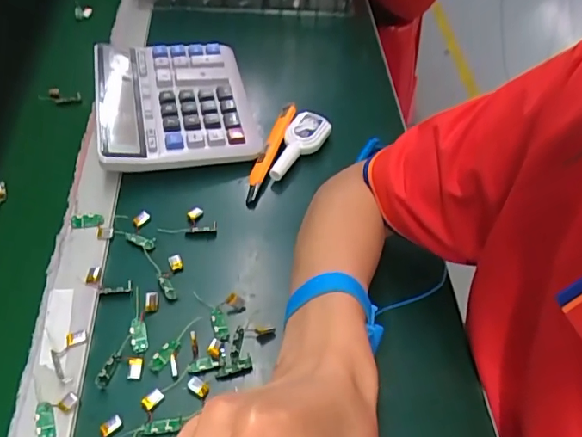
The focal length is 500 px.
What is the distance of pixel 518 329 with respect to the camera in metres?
0.329

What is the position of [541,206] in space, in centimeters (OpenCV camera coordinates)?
(13.9, -0.6, 27.9)

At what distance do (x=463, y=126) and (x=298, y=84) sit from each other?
46.0 centimetres

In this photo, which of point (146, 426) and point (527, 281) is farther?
point (146, 426)

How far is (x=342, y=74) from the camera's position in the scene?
77.8 centimetres

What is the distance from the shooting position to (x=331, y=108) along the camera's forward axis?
0.833 meters

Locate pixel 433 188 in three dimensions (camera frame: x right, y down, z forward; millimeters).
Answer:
(93, -19, 328)

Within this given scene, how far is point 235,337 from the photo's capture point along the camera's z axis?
391 millimetres

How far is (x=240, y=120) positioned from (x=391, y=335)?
10.00 inches

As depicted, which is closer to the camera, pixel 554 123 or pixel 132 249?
pixel 554 123

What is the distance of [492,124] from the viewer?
299 mm

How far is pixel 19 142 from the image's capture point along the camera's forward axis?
654mm

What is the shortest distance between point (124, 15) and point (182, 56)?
0.790 ft

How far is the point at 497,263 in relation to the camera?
321mm

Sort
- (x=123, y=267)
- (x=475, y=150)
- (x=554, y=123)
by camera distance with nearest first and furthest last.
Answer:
1. (x=554, y=123)
2. (x=475, y=150)
3. (x=123, y=267)

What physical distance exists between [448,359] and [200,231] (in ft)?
0.767

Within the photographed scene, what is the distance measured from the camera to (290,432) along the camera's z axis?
17.2 cm

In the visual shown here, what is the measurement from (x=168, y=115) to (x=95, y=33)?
0.370 m

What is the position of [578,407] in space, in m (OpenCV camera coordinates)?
(0.168, 0.110, 0.294)

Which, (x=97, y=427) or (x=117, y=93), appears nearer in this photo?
(x=97, y=427)

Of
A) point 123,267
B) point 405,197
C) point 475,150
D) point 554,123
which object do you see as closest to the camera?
point 554,123

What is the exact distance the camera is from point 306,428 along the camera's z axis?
178 millimetres

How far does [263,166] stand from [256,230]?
0.068 m
